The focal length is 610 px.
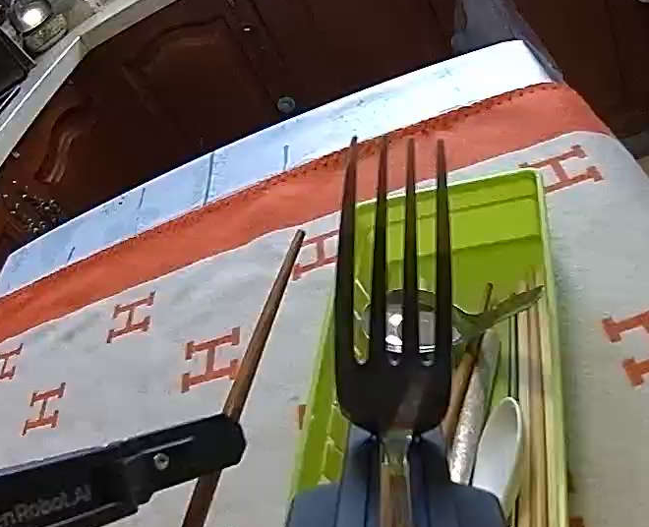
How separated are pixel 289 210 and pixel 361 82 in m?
0.75

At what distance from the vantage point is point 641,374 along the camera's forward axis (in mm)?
254

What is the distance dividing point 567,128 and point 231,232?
276 mm

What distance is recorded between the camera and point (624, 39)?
103.3cm

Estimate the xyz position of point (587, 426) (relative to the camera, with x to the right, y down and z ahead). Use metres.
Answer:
(0.120, 0.075, 0.251)

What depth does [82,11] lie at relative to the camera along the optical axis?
120.5 cm

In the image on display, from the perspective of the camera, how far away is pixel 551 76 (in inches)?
18.48

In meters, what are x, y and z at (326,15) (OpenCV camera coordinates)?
(-0.003, -0.463, 1.056)

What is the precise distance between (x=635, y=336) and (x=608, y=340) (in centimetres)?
1.4

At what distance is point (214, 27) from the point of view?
3.535 feet

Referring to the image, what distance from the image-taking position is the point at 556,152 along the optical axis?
15.24 inches

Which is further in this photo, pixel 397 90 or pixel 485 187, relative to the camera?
pixel 397 90

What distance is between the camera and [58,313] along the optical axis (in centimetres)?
54.1

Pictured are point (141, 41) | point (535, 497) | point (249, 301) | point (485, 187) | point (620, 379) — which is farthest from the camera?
point (141, 41)

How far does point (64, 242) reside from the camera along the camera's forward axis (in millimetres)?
656

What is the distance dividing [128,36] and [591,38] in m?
0.91

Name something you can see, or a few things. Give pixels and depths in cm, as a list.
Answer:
- fork (396, 394): 11.5 cm

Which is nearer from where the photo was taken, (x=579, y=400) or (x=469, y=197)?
(x=579, y=400)
